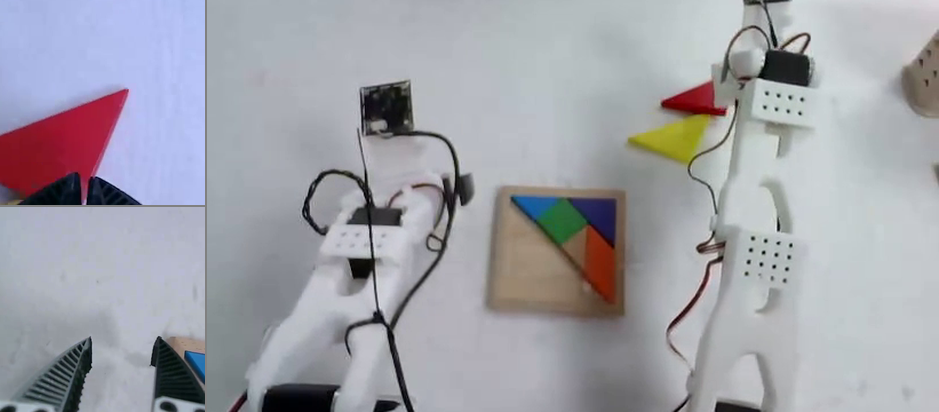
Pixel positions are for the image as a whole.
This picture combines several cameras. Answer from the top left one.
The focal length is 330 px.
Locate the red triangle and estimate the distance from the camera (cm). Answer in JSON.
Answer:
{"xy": [47, 147], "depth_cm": 17.0}

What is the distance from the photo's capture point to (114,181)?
0.178 m

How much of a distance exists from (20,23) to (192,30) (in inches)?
4.01

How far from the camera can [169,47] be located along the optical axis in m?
0.201

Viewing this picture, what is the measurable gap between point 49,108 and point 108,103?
0.033 m

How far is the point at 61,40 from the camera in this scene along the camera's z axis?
190 mm

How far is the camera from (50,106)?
182 millimetres

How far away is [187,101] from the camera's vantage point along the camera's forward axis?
0.642 ft

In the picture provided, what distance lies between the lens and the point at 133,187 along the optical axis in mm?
180

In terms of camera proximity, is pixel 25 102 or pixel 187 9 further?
pixel 187 9

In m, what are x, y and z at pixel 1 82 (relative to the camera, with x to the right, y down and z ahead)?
(-0.055, -0.011, 0.180)

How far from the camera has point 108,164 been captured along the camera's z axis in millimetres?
181

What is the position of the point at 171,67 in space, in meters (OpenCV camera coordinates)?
(0.041, -0.021, 0.198)

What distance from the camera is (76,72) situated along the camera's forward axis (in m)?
0.188

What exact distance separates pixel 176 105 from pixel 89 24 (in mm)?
69

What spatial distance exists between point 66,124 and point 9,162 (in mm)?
35
